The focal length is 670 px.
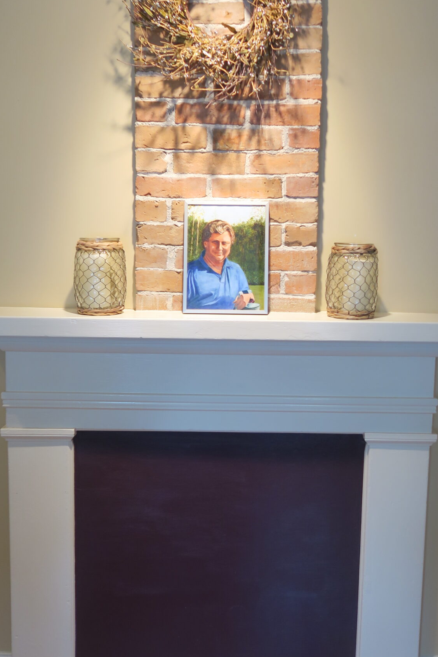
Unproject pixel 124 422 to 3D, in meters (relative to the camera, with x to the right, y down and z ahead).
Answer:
(-0.28, 0.28, 2.00)

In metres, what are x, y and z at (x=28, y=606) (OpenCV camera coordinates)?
(-0.57, 0.84, 2.09)

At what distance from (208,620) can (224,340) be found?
88 centimetres

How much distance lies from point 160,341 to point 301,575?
0.84 meters

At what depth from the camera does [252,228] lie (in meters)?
1.92

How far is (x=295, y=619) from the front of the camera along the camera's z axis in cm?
209

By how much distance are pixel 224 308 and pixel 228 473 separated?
0.51 m

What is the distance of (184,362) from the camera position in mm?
1973

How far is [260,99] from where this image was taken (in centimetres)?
189

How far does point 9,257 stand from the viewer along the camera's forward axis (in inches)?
80.3

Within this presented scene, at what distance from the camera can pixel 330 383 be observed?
1.97 m

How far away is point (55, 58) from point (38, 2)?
0.54 ft

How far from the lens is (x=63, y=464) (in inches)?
80.0

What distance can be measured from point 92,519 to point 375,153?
1393 mm

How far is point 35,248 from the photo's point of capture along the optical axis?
203 centimetres

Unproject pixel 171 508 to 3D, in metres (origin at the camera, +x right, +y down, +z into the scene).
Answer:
(-0.14, 0.54, 2.06)

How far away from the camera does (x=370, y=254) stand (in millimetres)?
1865

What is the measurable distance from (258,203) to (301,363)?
19.0 inches
